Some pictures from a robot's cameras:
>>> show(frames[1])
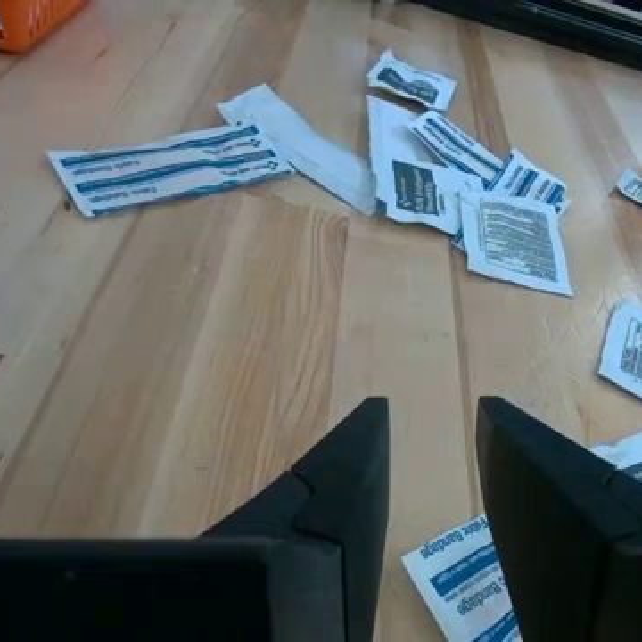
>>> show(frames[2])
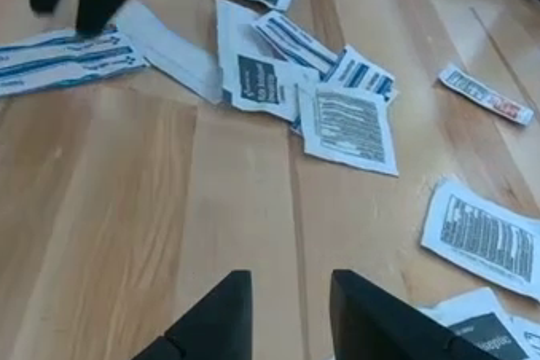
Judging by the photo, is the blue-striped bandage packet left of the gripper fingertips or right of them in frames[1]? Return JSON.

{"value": "left"}

